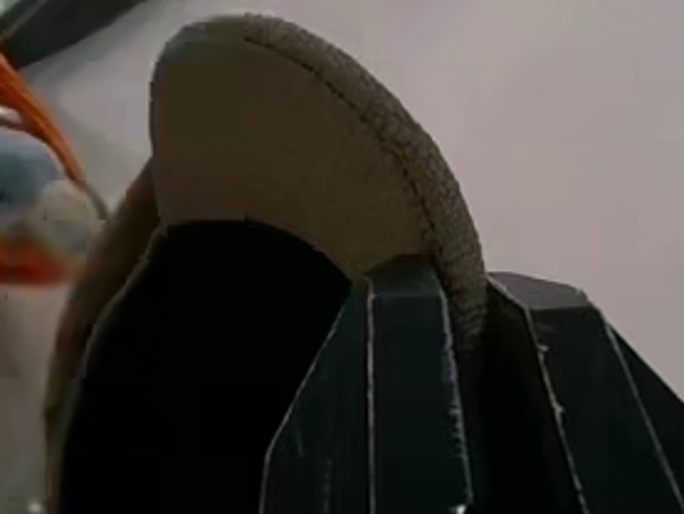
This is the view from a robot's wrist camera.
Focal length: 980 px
Measured from the camera, the spot at pixel 450,349 is 3 inches away.
Of the two, the spot at pixel 371,119 and the spot at pixel 48,181, the one nearest the camera is the spot at pixel 371,119.
The depth of the spot at pixel 593,488 is 3 inches.
